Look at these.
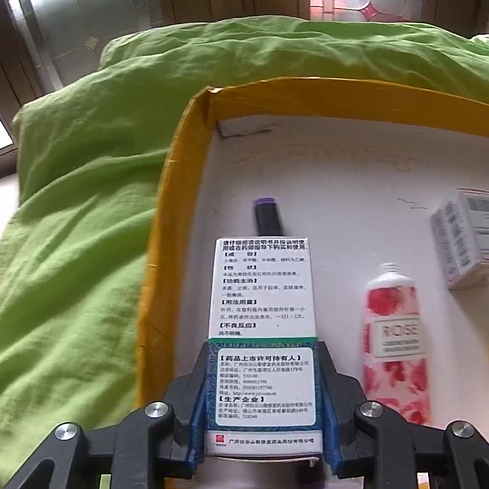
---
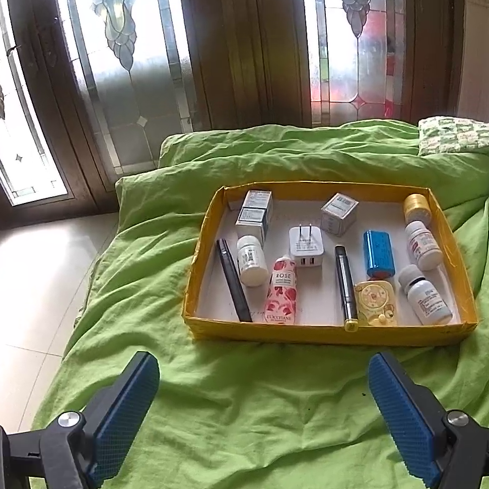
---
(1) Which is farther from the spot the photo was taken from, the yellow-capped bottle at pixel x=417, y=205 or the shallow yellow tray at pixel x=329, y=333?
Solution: the yellow-capped bottle
